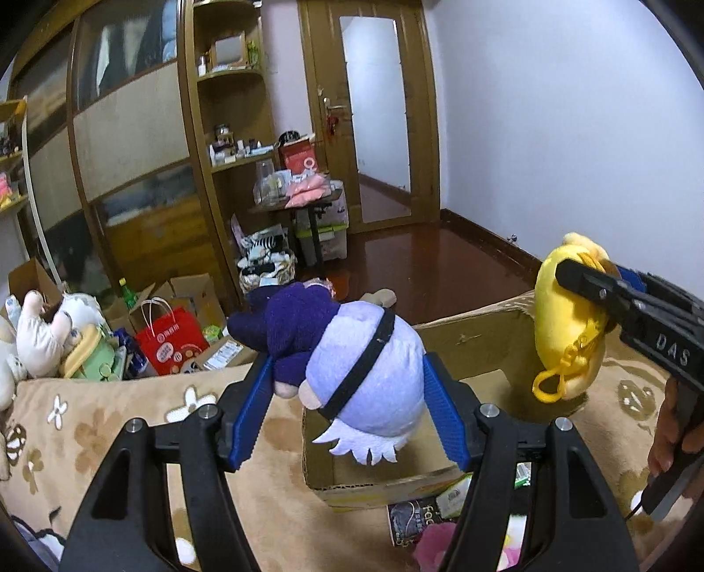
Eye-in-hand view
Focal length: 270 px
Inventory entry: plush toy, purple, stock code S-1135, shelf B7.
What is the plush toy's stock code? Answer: S-1135
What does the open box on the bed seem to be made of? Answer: Brown cardboard
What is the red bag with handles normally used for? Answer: It is used for carrying things such as shopping or gifts.
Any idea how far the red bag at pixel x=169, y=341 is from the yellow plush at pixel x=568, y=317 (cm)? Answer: 100.4
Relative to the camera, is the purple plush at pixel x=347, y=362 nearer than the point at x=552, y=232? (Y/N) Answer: Y
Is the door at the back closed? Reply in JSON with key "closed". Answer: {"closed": true}
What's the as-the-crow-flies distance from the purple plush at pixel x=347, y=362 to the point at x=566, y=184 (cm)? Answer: 142.0
